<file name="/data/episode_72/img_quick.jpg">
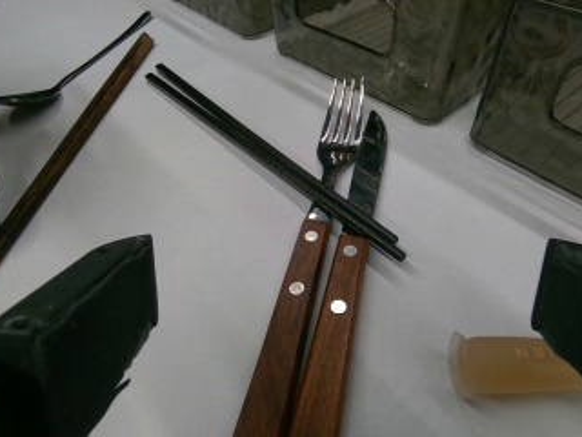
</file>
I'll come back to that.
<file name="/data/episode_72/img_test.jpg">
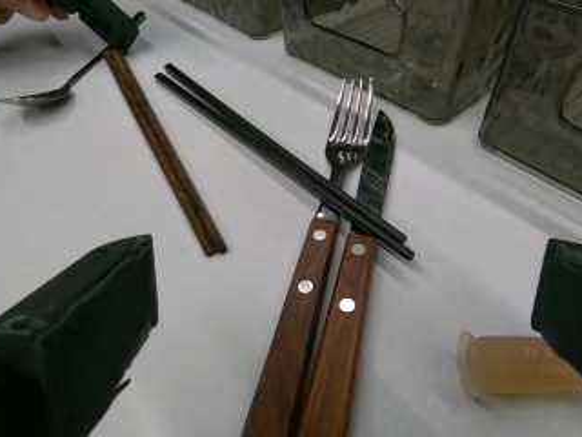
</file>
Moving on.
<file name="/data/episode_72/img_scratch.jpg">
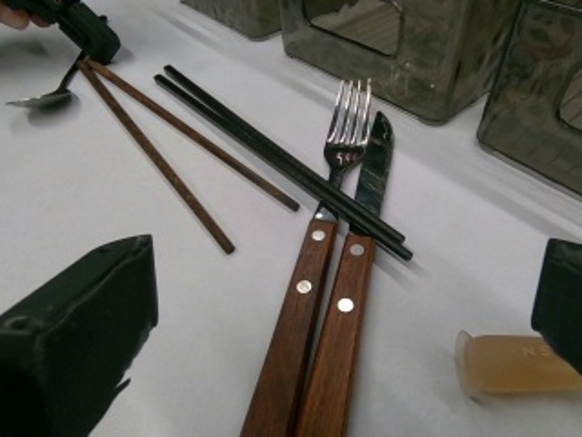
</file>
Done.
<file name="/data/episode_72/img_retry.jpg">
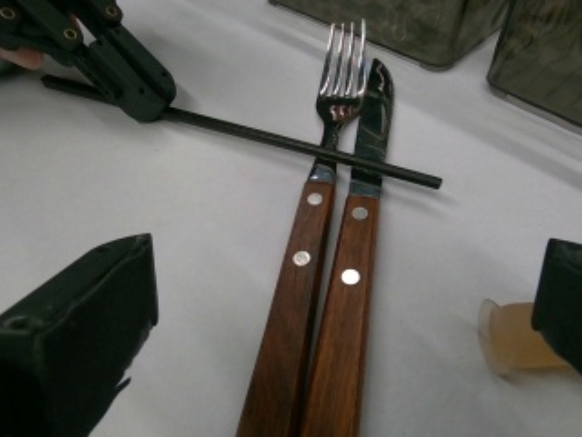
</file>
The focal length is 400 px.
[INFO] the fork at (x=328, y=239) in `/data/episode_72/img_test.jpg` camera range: 170 mm.
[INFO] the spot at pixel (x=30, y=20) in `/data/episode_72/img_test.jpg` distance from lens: 410 mm.
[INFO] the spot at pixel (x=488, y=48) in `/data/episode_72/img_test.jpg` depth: 212 mm.
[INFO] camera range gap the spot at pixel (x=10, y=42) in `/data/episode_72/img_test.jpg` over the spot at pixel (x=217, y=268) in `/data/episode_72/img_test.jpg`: 198 mm.
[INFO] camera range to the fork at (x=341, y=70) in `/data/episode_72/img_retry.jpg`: 210 mm.
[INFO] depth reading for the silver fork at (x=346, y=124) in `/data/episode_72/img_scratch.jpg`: 233 mm.
